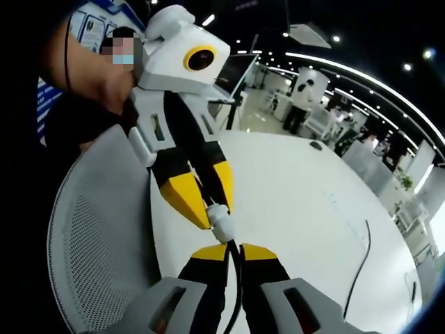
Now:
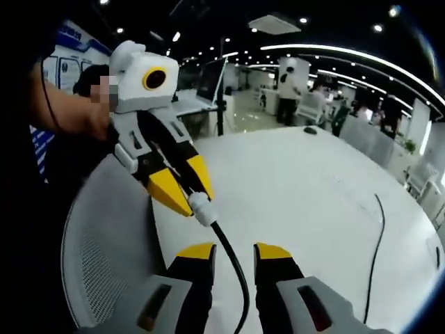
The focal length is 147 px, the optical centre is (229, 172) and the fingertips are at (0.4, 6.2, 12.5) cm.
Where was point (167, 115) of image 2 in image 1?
[198, 105]
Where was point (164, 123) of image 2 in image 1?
[194, 114]
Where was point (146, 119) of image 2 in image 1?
[174, 104]
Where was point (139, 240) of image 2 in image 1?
[131, 227]
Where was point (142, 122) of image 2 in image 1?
[169, 106]
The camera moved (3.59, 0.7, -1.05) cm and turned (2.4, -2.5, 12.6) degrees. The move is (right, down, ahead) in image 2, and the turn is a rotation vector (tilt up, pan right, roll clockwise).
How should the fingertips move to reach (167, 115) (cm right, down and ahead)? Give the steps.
Same point in image 1: (198, 105)
Lens distortion: too large to triangulate
Estimated depth ≈ 15.2 cm
Right of the camera ≈ -7.1 cm
Down from the camera ≈ -6.6 cm
Offset = (right, down, depth) - fingertips = (-7.1, -6.6, 15.2) - (0.4, 6.2, 12.5) = (-7.5, -12.8, 2.7) cm
Between the fingers? no
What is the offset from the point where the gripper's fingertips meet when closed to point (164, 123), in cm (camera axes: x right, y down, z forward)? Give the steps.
Same point in image 1: (194, 114)
Lens distortion: too large to triangulate
Estimated depth ≈ 14.4 cm
Right of the camera ≈ -7.1 cm
Down from the camera ≈ -5.4 cm
Offset = (right, down, depth) - fingertips = (-7.1, -5.4, 14.4) - (0.4, 6.2, 12.5) = (-7.5, -11.6, 1.9) cm
Between the fingers? no
